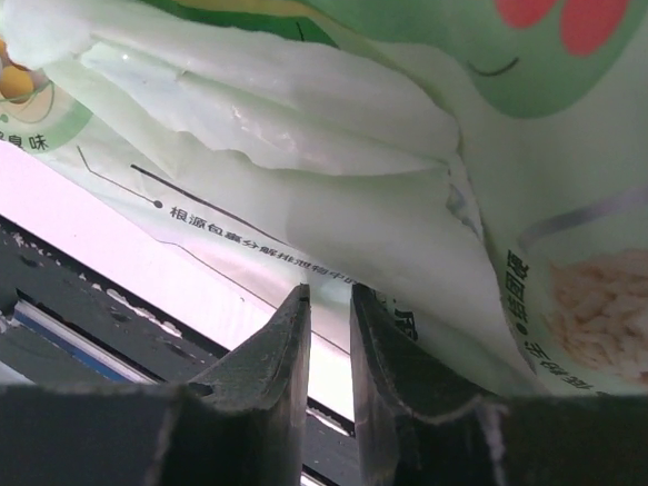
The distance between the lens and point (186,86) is 8.5 cm.
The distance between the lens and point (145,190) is 13.5 cm.
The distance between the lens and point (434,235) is 9.9 cm.
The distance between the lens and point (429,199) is 9.8 cm.
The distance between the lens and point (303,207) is 10.5 cm.
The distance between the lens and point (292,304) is 12.3 cm.
